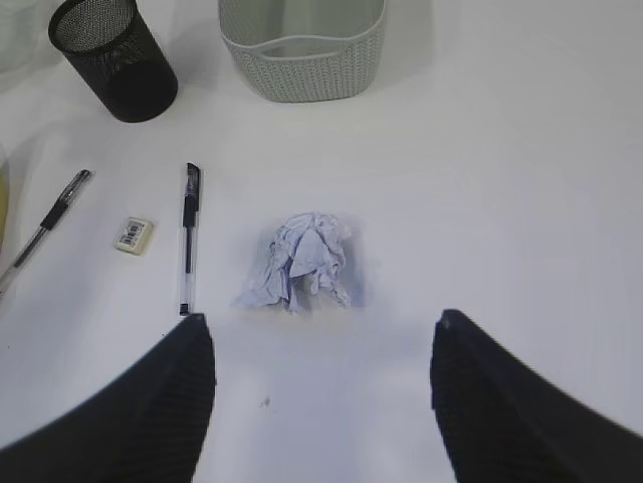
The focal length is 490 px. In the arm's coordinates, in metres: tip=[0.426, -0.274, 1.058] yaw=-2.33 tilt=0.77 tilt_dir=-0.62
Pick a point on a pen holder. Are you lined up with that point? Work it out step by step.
Pen holder: at (126, 85)
Going straight down, the gripper lands at: (363, 370)
Gap right in the image ≈ -0.214 m
Gap up in the image ≈ 0.267 m
Image right, in the arm's axes = (cos(yaw), sin(yaw)) = (cos(-2.33), sin(-2.33)) = (-0.688, -0.725)
Image up, in the arm's axes = (-sin(yaw), cos(yaw)) = (0.725, -0.688)
Move = gap right × image right + gap up × image up = -0.214 × (-0.688, -0.725) + 0.267 × (0.725, -0.688) = (0.341, -0.029) m
Target = tip + move = (0.426, -0.274) + (0.341, -0.029) = (0.767, -0.303) m
Distance to move = √(0.341² + (-0.029)²) = 0.342 m
Lined up (within 0.02 m)? 0.342 ≥ 0.02, so no
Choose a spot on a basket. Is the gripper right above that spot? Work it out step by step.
Basket: at (302, 50)
Going straight down, the gripper lands at: (363, 370)
Gap right in the image ≈ -0.038 m
Gap up in the image ≈ 0.261 m
Image right, in the arm's axes = (cos(yaw), sin(yaw)) = (cos(-2.33), sin(-2.33)) = (-0.688, -0.725)
Image up, in the arm's axes = (-sin(yaw), cos(yaw)) = (0.725, -0.688)
Move = gap right × image right + gap up × image up = -0.038 × (-0.688, -0.725) + 0.261 × (0.725, -0.688) = (0.215, -0.152) m
Target = tip + move = (0.426, -0.274) + (0.215, -0.152) = (0.641, -0.426) m
Distance to move = √(0.215² + (-0.152)²) = 0.263 m
Lined up (within 0.02 m)? 0.263 ≥ 0.02, so no
